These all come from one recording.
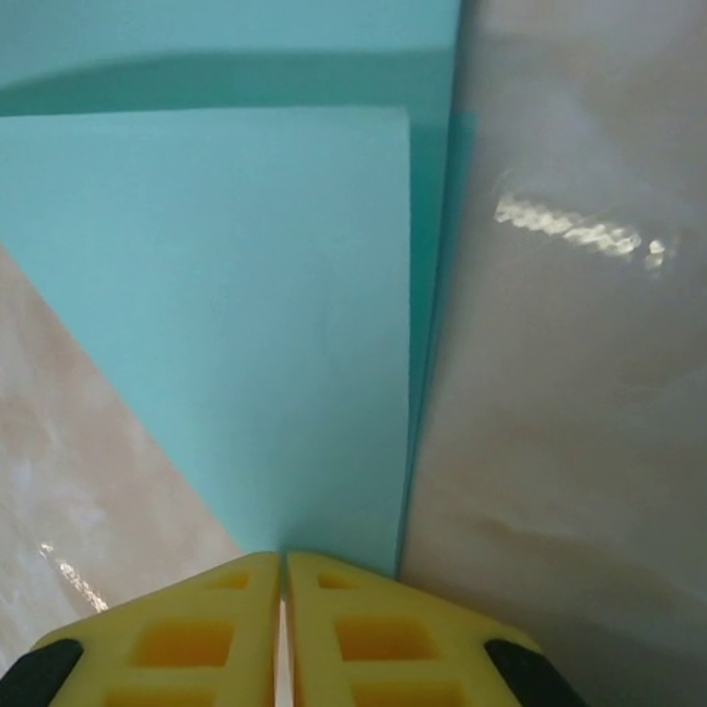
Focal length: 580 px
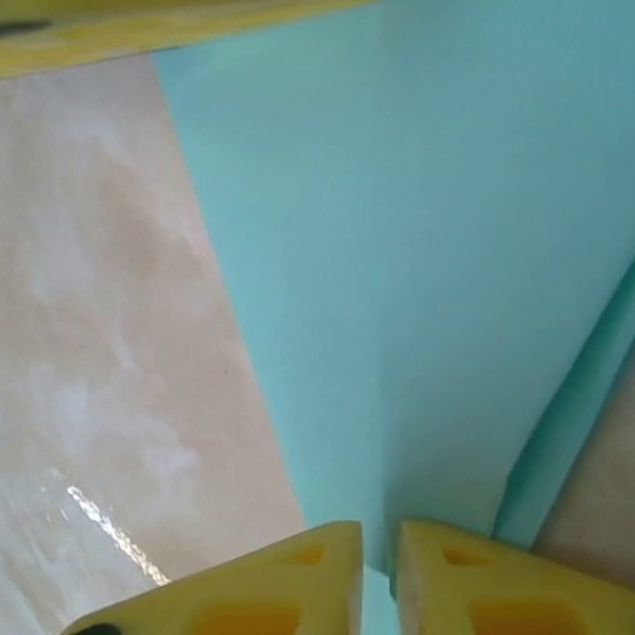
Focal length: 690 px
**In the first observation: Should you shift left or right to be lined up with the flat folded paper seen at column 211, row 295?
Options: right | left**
left

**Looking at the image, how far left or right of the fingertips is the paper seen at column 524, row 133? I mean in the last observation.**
14 millimetres right.

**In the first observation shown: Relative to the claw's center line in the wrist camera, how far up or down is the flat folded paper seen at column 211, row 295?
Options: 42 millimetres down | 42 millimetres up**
42 millimetres up

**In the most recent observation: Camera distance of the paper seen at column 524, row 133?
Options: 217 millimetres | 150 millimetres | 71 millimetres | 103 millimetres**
71 millimetres

